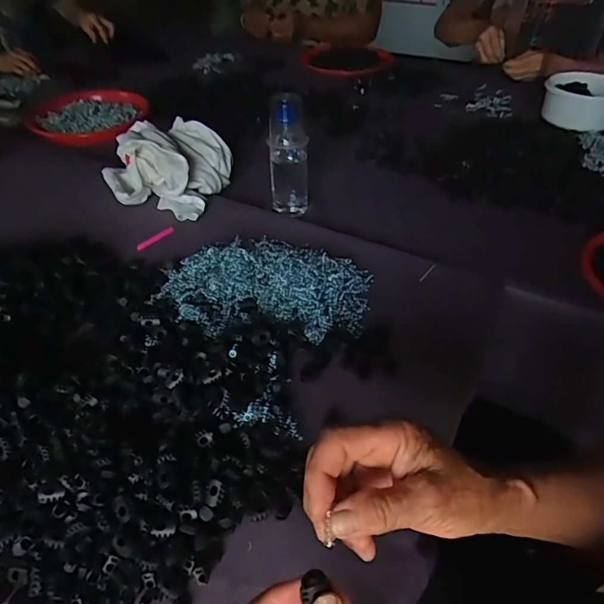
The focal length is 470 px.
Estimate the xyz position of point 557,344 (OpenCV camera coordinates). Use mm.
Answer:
(344, 57, 632)

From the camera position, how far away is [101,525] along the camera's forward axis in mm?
369

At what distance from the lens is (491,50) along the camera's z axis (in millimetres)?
1136

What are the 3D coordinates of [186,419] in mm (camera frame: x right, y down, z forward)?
(-108, 110, 439)

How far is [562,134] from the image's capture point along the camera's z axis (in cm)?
99.6

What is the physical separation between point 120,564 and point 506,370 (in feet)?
1.781

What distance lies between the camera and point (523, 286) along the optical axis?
25.61 inches

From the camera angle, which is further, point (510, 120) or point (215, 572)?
point (510, 120)

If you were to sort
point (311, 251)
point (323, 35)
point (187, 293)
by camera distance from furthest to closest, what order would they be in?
1. point (323, 35)
2. point (311, 251)
3. point (187, 293)

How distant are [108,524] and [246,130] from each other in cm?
87.0

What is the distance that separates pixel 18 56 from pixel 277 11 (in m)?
0.795

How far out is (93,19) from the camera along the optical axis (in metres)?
1.341

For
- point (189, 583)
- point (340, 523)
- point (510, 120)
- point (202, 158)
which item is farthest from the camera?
point (510, 120)

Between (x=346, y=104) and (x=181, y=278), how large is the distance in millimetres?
782

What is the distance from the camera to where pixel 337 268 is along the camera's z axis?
2.086 ft

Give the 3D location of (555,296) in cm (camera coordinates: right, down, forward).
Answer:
(34.2, -0.8, 63.5)

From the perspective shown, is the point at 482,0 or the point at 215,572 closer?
the point at 215,572

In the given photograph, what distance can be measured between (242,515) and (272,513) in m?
0.026

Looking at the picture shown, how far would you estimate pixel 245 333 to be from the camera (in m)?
0.516

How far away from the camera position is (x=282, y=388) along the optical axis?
0.498 m

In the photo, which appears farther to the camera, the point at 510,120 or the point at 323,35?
the point at 323,35

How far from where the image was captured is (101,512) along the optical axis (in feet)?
1.220

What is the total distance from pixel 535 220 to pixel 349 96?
616mm
